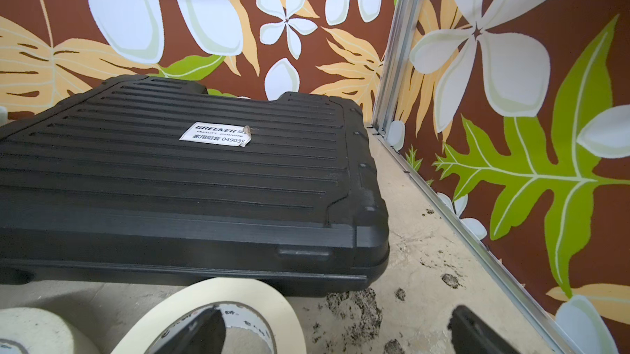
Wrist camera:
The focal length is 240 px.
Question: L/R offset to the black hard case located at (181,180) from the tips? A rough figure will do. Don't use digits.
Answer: Twelve centimetres to the left.

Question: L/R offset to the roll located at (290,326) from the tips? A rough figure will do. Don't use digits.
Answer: Three centimetres to the left.

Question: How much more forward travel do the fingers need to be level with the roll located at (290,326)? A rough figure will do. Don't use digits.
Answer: Four centimetres.

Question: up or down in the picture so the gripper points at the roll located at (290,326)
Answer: Down.

